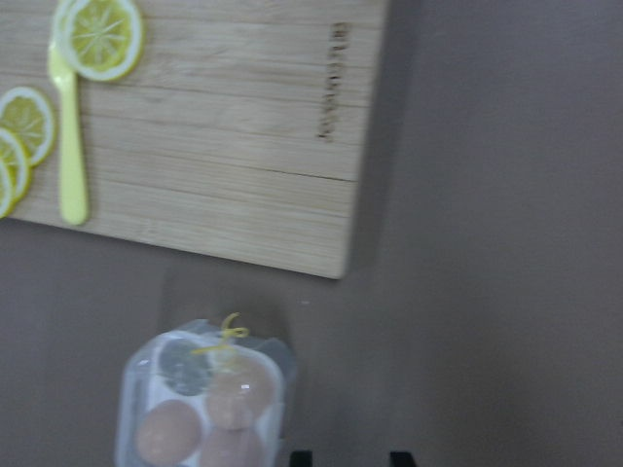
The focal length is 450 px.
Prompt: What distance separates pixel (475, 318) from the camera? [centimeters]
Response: 28.7

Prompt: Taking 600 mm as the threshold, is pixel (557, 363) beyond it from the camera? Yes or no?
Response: no

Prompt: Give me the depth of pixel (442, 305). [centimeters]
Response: 29.1

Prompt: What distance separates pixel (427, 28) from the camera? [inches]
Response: 10.8

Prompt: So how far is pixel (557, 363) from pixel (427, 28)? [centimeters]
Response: 22.0

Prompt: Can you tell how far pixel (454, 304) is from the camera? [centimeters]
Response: 28.9

